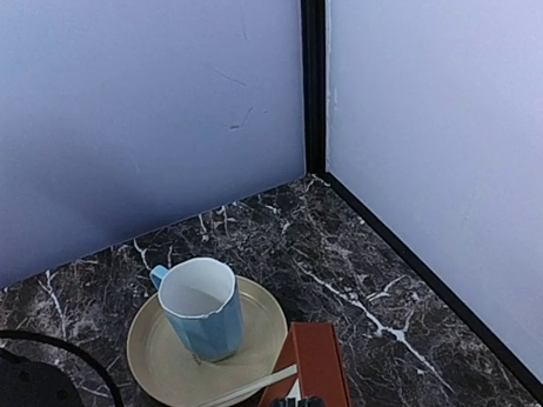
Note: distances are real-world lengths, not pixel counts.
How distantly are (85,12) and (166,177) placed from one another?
1.007 feet

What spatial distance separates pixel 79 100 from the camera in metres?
0.535

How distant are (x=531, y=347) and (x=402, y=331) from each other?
6.68 inches

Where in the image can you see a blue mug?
[203,309]

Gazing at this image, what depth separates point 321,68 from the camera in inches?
26.10

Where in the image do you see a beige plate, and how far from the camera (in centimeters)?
(153, 367), 45.2 centimeters

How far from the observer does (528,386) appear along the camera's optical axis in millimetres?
390

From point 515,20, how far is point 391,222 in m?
0.381

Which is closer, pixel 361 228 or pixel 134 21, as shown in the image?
pixel 134 21

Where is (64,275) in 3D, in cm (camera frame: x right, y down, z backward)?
(-33.6, 11.5, -58.7)

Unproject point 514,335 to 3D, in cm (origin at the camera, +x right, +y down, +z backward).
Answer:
(30.2, 16.6, -42.2)

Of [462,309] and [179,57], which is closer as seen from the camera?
[462,309]

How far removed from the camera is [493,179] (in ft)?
1.317

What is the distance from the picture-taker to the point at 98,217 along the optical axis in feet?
2.144

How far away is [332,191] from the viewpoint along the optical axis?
2.318 ft

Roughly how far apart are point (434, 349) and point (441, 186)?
0.209m

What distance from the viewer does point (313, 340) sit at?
236mm

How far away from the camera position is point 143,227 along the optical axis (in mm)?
711

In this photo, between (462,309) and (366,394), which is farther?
(462,309)
